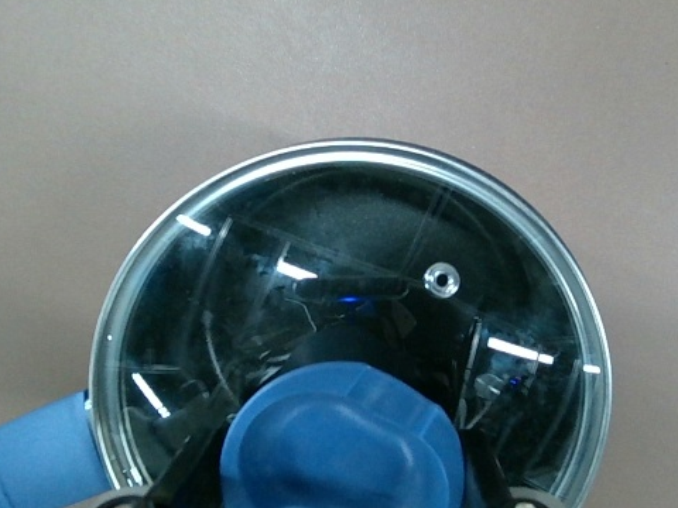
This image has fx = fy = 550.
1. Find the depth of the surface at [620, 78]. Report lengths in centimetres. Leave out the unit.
24.7
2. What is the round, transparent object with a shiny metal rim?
A glass pan lid
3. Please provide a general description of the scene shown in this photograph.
A round glass lid with a metal rim and a blue knob is seen from above against a plain brownish-grey surface. A blue handle extends to the left, and bright lights are reflected in the dark glass. Black parts, apparently belonging to the gripper, are visible at the bottom edge.
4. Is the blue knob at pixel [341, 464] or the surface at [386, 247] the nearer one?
blue knob at pixel [341, 464]
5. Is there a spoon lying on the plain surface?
No, there is no spoon on the surface.
